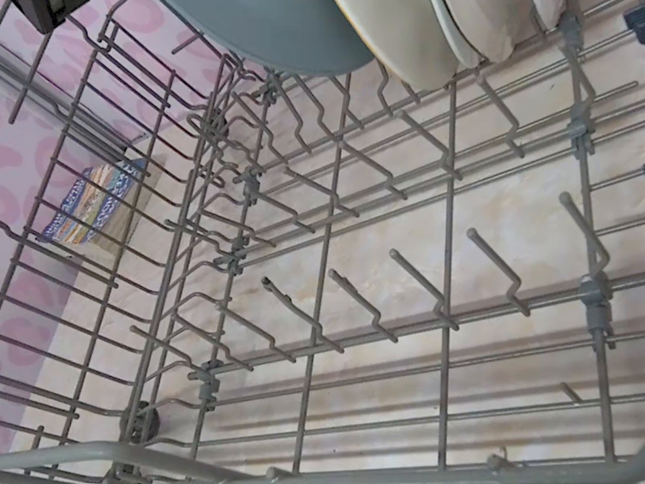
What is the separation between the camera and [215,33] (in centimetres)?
30.7

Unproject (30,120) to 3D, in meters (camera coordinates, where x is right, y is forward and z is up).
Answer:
(-0.420, 0.905, 0.161)

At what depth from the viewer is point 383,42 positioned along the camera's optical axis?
33.6 cm

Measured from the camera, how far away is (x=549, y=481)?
0.465 feet

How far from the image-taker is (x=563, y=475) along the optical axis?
0.459 feet

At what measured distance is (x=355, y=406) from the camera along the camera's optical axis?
39.4 centimetres

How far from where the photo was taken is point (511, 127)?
393 millimetres

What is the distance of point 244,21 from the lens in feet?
1.026

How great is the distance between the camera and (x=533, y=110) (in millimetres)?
397

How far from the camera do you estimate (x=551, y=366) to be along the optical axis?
311 mm

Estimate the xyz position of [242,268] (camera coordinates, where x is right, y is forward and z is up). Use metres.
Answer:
(-0.066, 0.515, -0.024)
